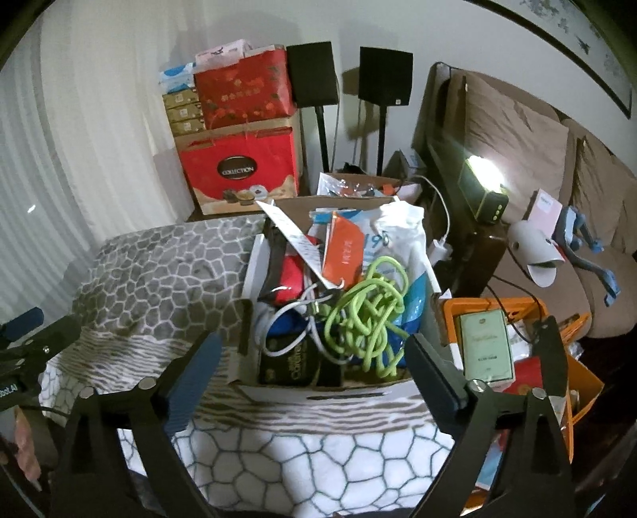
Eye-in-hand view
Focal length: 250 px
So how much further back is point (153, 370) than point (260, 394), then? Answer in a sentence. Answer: Seen from the camera, point (153, 370) lies further off than point (260, 394) by about 47 millimeters.
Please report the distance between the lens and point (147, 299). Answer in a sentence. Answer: In this image, the depth of point (147, 299) is roughly 294 millimeters.
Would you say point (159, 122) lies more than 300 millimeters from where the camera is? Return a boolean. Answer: True
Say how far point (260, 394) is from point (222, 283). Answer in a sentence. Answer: The segment joining point (260, 394) and point (222, 283) has a length of 174 millimeters.
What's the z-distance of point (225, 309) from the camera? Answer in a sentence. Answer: Relative to the camera, point (225, 309) sits at a depth of 281 millimeters.
